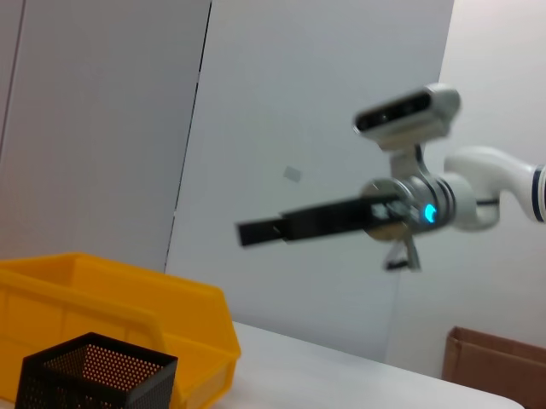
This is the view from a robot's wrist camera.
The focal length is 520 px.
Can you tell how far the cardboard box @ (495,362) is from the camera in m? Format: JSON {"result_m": 2.342}
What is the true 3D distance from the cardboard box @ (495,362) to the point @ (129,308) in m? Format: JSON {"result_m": 2.308}
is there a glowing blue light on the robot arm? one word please yes
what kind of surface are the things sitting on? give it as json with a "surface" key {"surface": "white tabletop"}
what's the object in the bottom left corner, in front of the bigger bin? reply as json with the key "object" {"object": "black mesh container"}
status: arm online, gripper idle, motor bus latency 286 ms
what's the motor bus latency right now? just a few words it's 286 ms
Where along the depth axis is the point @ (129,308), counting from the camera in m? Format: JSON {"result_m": 0.425}
